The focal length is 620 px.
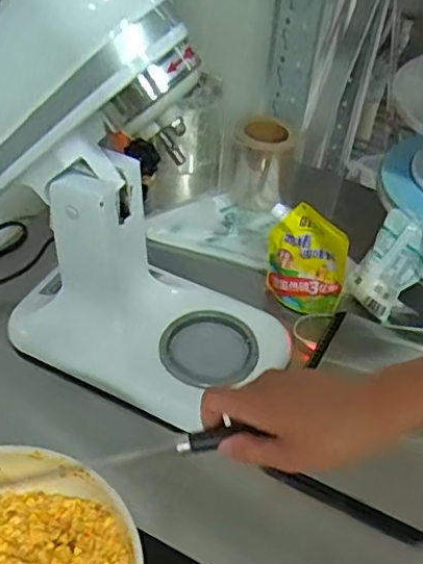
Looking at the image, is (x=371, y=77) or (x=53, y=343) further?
(x=371, y=77)

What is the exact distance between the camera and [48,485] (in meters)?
0.61

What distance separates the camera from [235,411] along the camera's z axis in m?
0.42

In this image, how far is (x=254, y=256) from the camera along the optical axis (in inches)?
40.04

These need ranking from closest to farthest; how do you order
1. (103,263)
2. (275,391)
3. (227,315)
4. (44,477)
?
(275,391)
(44,477)
(103,263)
(227,315)

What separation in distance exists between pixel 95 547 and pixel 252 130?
2.404 ft

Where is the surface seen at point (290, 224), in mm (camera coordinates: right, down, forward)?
(112, -80, 896)

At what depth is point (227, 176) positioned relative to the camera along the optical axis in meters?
1.22

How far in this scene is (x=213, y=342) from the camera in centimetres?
84.8

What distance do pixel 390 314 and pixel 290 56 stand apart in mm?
718

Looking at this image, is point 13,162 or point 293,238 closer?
point 13,162

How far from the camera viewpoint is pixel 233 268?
3.397ft

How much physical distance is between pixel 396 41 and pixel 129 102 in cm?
201.9

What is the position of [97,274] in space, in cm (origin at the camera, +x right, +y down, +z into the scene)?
(-14.5, -0.8, 79.1)

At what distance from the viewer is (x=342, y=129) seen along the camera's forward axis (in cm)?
212.2

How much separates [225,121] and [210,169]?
0.10 metres

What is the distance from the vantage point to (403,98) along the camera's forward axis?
92.1 cm

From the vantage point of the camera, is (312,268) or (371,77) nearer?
(312,268)

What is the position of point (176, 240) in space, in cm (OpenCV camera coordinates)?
(-5.8, -6.6, 104.9)

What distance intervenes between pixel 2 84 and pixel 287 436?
491 mm

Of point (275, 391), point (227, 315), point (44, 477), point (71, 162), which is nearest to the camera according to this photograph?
point (275, 391)

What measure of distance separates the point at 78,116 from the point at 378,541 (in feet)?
2.15

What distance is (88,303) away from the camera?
802mm
